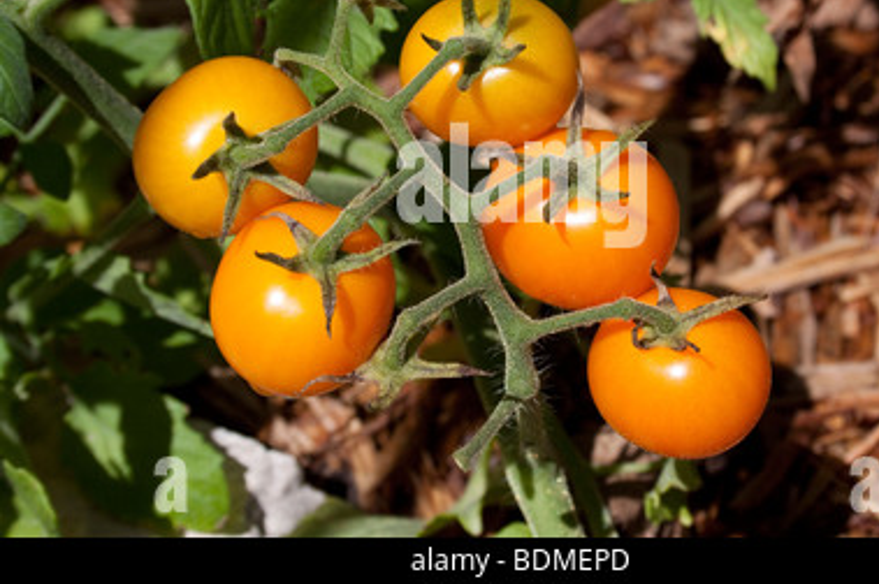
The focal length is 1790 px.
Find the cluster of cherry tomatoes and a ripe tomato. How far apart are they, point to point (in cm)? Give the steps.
Cluster of cherry tomatoes: at (513, 230), depth: about 26.6 cm
Ripe tomato: at (585, 228), depth: about 26.1 cm
Difference in the image plane: about 1.1 cm
Depth difference = 26.6 - 26.1 = 0.5 cm
Straight-line distance = sqrt(difference in the image plane^2 + depth difference^2) = sqrt(1.1^2 + 0.5^2) = 1.2 cm
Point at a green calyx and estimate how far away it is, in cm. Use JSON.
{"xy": [685, 320], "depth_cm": 25.8}
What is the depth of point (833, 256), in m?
0.39
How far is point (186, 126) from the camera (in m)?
0.27
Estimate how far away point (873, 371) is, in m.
0.37
